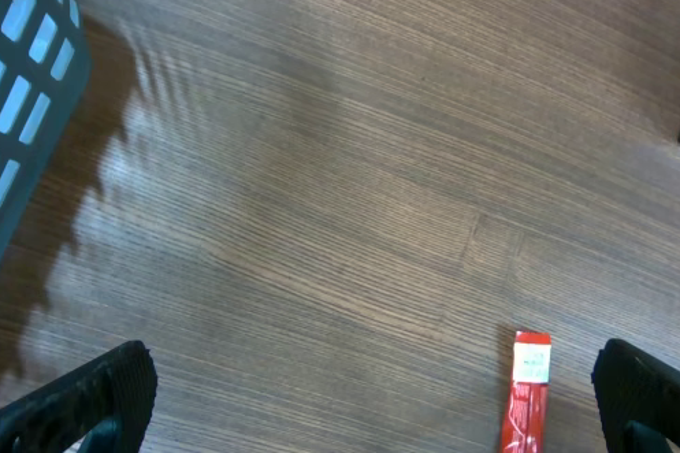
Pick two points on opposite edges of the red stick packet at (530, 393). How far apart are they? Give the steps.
Physical size ≈ 2.6 cm
Edges: (510, 392), (546, 395)
Apparent size = √((546 - 510)² + (395 - 392)²) = 36 px
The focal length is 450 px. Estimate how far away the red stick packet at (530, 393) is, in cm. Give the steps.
Depth = focal length · physical size / apparent size = 450 · 2.6 / 36 = 32.5 cm
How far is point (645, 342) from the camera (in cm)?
32.9
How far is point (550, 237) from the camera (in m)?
0.326
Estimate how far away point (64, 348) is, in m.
0.261
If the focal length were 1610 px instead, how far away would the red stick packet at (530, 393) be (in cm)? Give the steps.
Depth = focal length · physical size / apparent size = 1610 · 2.6 / 36 = 116.3 cm
